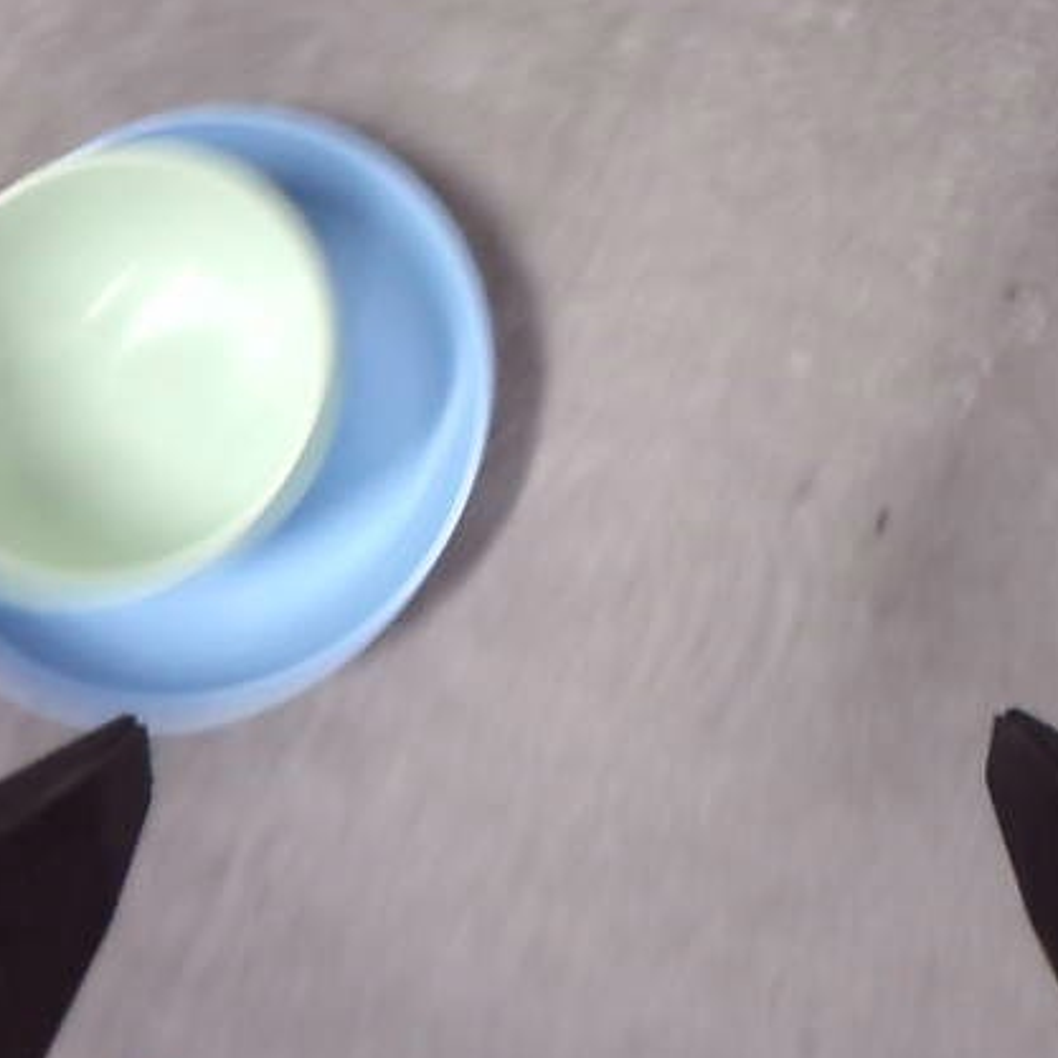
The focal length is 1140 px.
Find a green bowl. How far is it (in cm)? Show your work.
Pixel: (110, 366)
Edge pixels: (68, 157), (145, 589)
Apparent size = √((145 − 68)² + (589 − 157)²) = 439 px
Real size ≈ 13.3 cm
Depth = focal length × real size / apparent size = 1140 × 13.3 / 439 = 34.5 cm
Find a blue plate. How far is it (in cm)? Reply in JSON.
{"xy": [211, 650], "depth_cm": 35.2}
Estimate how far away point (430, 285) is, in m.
0.361
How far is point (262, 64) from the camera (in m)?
0.413
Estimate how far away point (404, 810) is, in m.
0.342
